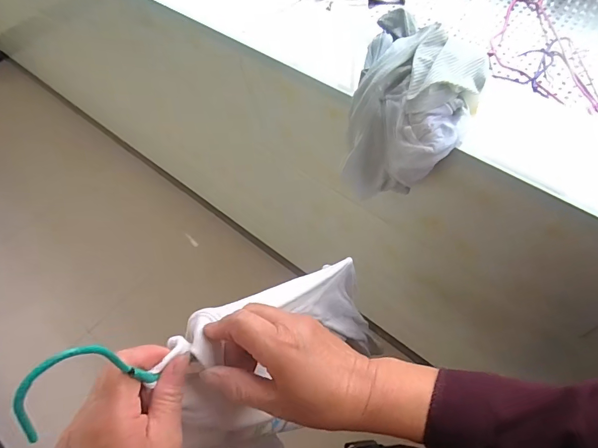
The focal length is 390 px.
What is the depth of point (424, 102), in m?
0.422
